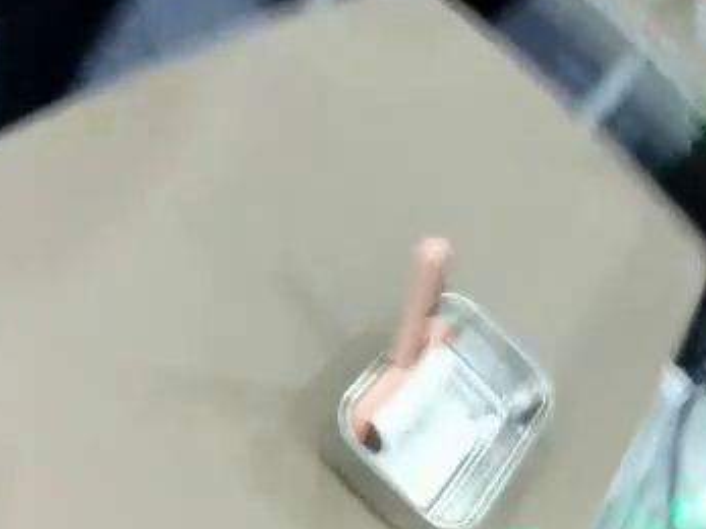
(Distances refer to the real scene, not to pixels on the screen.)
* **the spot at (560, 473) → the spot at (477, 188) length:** 31.9 cm.
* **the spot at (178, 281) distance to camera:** 56.2 cm.
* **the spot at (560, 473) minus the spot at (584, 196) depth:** -26.1 cm.
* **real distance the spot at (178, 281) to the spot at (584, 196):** 54.1 cm.
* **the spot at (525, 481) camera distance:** 60.3 cm.
